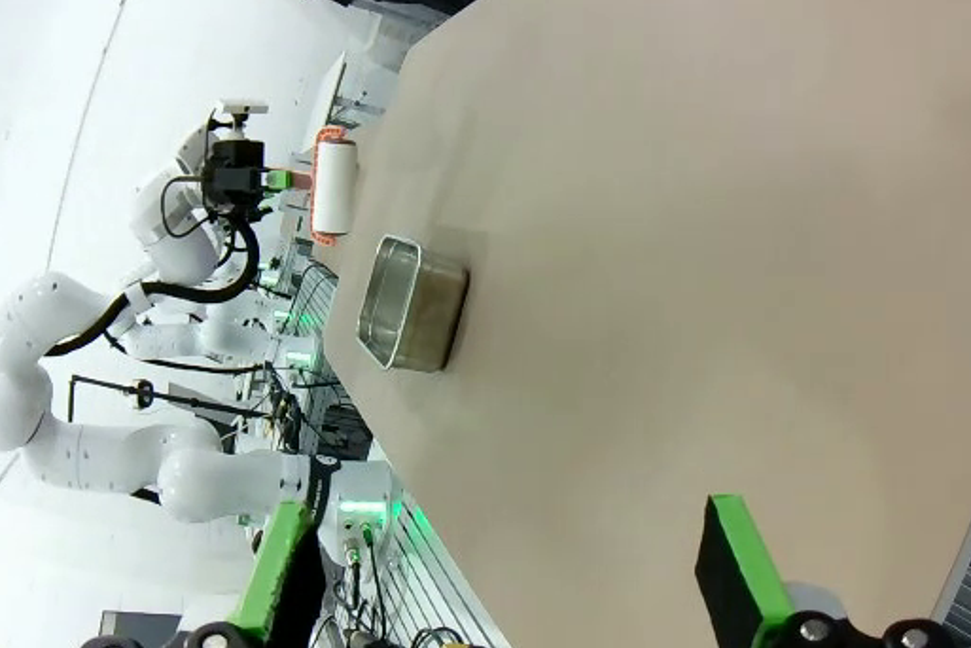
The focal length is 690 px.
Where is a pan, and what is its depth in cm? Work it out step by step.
Pixel: (415, 306)
Edge pixels: (396, 369), (427, 249)
Apparent size = √((427 - 396)² + (369 - 249)²) = 124 px
True size ≈ 11.5 cm
Depth = focal length × true size / apparent size = 690 × 11.5 / 124 = 64.0 cm
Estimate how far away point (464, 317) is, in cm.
64.7
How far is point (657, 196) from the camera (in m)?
0.410
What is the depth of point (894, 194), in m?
0.256
